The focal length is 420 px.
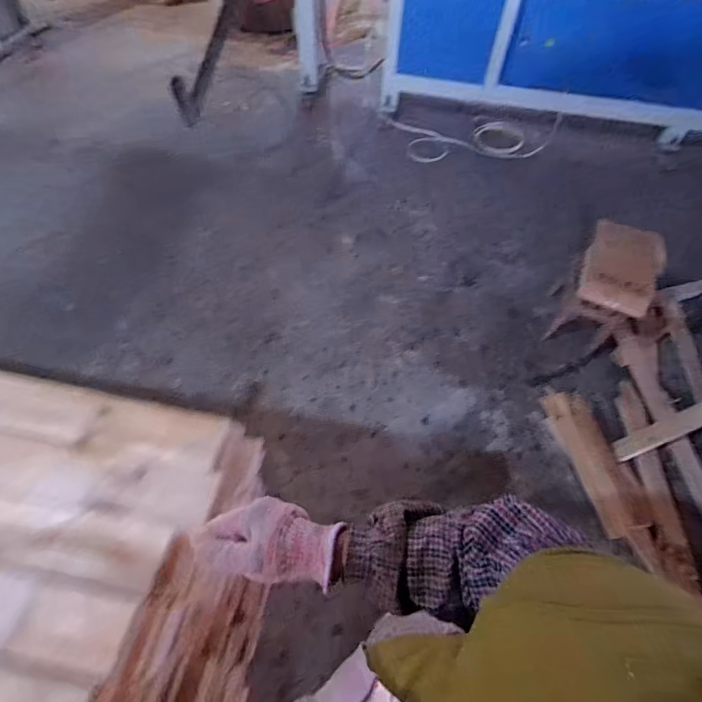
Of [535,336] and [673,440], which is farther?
[535,336]

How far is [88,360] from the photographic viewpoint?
1.574 metres

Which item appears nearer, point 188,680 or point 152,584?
point 152,584

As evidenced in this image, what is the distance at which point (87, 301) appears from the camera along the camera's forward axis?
175.2 centimetres

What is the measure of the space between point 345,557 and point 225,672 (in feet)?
1.702

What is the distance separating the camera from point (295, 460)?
4.648ft

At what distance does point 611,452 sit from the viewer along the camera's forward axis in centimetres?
139.6

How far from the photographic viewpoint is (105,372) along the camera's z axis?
1.546 meters

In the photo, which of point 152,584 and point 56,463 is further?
point 56,463

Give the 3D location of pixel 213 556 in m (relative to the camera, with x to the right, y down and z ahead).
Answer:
(-0.133, 0.199, 0.407)

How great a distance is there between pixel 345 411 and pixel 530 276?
3.521ft

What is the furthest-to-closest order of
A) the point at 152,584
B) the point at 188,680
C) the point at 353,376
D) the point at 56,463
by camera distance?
the point at 353,376 > the point at 188,680 > the point at 56,463 > the point at 152,584

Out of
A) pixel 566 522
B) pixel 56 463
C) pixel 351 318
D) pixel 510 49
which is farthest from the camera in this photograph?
pixel 510 49

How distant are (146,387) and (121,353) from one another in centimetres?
21.7

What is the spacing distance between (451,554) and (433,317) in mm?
1421

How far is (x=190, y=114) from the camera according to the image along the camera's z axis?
142.7cm

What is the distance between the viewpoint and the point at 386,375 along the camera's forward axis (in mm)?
1621

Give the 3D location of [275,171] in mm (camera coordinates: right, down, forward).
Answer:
(-381, -910, 2123)

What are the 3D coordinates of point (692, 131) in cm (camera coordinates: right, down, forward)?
(168.6, -108.6, 207.5)

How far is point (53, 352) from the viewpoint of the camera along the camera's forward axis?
157.4 centimetres

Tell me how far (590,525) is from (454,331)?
2.656 ft

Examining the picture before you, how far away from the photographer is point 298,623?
116.1 cm

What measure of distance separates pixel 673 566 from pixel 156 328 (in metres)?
1.948
